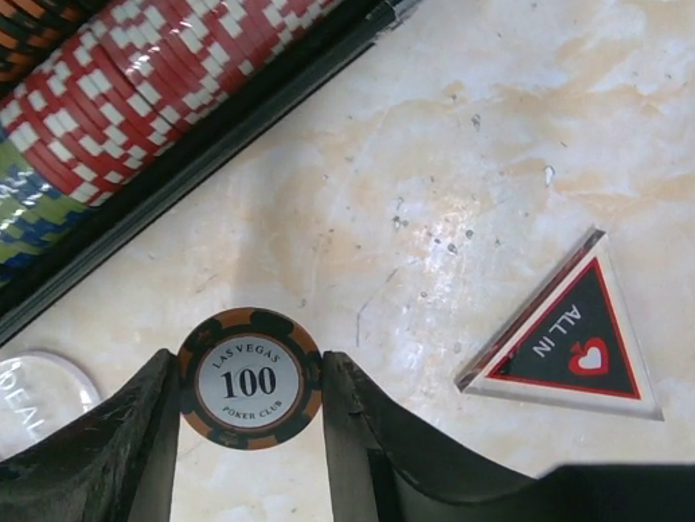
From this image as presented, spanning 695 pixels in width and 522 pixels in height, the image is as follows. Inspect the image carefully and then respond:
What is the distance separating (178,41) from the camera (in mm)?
143

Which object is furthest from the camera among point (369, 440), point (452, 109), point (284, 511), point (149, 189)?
point (284, 511)

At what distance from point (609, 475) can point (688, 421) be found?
0.22m

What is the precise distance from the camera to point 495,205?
205mm

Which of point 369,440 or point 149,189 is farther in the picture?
point 149,189

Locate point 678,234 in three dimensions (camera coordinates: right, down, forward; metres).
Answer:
(0.110, -0.009, 0.211)

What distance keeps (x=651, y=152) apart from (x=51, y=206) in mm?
190

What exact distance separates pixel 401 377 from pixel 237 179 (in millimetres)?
91

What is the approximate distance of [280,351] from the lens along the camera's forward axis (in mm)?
145

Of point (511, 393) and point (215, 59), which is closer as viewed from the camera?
point (215, 59)

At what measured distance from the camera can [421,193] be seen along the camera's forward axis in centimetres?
20.2

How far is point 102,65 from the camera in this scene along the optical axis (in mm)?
143

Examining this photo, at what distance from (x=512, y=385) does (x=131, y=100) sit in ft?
0.52

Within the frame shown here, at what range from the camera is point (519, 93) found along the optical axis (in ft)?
0.65

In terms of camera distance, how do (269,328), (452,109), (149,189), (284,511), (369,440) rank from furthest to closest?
(284,511) > (452,109) > (149,189) > (269,328) > (369,440)

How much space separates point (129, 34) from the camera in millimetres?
142

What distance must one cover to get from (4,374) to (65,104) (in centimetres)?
11.3

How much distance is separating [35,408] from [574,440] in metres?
0.20

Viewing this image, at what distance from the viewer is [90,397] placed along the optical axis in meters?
0.20

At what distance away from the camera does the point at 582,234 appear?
0.21 metres

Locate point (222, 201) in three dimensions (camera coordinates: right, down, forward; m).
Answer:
(-0.044, -0.021, 0.198)

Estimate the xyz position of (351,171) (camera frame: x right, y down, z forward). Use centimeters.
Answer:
(0.1, -3.0, 19.9)
